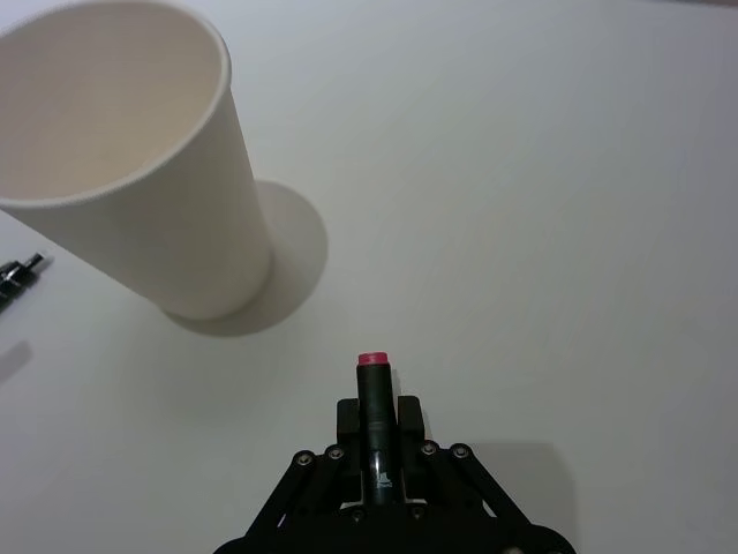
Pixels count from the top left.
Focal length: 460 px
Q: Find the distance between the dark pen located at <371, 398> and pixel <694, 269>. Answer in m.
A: About 0.182 meters.
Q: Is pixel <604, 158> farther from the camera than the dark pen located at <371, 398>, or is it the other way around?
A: Pixel <604, 158> is the farther one.
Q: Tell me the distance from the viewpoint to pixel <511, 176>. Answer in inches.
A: I'd say 10.1 inches.
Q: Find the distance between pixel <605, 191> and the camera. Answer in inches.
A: It's about 9.8 inches away.
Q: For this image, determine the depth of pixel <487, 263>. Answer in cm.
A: About 23.2 centimeters.
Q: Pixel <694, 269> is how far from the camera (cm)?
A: It's 22.7 centimeters away.
